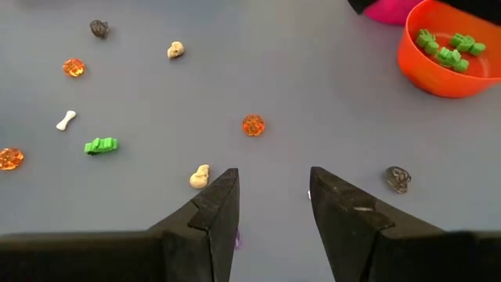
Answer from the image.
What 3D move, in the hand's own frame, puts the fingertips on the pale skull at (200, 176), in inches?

2.2 inches to the left, 2.4 inches down, 4.6 inches forward

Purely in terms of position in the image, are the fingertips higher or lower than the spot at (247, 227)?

higher

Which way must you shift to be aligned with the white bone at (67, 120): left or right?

left

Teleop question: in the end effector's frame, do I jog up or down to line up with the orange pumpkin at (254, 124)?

down

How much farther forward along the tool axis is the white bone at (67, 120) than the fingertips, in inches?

7.1 inches

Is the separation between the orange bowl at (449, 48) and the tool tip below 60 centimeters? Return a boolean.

true

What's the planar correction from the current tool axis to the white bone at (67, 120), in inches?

8.6 inches to the left, 1.0 inches down

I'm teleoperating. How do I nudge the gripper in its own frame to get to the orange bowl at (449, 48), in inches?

9.0 inches to the right, 2.1 inches up, 8.9 inches forward

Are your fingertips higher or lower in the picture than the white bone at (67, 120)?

lower

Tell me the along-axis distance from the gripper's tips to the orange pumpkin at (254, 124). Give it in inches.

6.3 inches

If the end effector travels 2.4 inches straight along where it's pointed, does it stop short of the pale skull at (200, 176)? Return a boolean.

true

